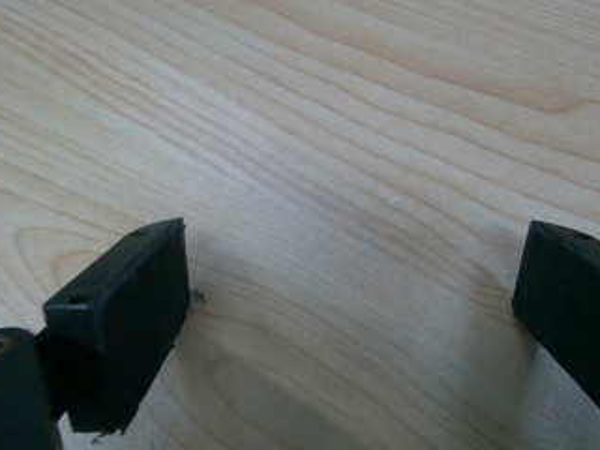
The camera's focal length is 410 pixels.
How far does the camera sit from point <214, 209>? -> About 11.5cm.
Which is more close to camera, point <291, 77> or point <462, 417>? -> Point <462, 417>.
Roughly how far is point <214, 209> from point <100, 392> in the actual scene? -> About 6.1cm.
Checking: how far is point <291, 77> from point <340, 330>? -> About 8.6cm.
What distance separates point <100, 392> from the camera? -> About 6.2cm.
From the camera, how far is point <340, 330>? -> About 9.9cm.
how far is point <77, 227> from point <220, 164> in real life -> About 4.3cm.
